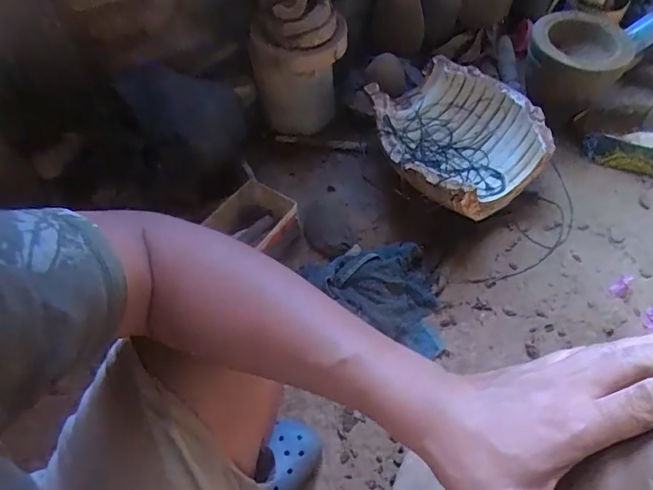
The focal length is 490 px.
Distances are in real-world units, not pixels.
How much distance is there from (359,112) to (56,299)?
903 mm

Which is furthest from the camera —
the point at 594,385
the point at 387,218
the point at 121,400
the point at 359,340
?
the point at 387,218

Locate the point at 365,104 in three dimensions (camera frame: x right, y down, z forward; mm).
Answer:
(86, -309, 1066)

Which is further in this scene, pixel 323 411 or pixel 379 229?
pixel 379 229

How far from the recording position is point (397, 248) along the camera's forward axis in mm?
933

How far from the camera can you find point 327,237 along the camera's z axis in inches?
39.61

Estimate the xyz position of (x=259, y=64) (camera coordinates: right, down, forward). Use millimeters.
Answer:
(-137, -376, 1020)

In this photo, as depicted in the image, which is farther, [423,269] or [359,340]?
[423,269]

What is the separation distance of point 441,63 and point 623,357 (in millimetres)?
867

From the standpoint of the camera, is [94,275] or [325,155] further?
[325,155]

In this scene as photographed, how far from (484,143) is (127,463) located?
910mm

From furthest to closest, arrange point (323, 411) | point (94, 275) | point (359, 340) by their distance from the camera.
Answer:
point (323, 411)
point (359, 340)
point (94, 275)

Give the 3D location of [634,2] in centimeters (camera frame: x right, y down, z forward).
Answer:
(72.3, -56.7, 110.5)

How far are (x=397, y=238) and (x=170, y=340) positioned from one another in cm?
68.4

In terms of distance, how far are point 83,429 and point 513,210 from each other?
855 mm

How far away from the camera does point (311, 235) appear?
100.7 cm

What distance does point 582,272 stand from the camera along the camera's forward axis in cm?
92.3

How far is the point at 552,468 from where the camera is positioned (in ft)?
0.834

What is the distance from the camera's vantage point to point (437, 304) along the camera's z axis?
90.1 cm

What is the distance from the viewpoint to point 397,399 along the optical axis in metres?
0.301

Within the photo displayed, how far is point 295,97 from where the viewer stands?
3.626 feet

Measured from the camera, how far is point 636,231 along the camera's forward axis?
0.965 metres

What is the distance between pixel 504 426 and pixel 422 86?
907 mm
